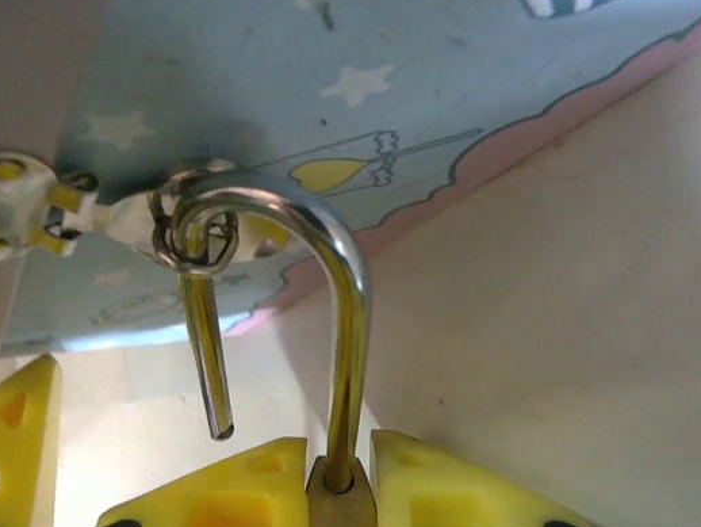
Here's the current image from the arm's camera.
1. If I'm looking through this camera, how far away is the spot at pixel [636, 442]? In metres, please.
0.066 metres
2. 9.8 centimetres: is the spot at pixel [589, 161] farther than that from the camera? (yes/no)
No
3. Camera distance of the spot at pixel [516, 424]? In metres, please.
0.079 metres
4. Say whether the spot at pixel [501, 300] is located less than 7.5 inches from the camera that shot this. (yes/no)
Yes
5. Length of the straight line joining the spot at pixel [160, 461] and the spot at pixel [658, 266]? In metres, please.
0.189 metres
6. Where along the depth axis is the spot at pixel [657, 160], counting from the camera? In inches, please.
2.5 inches
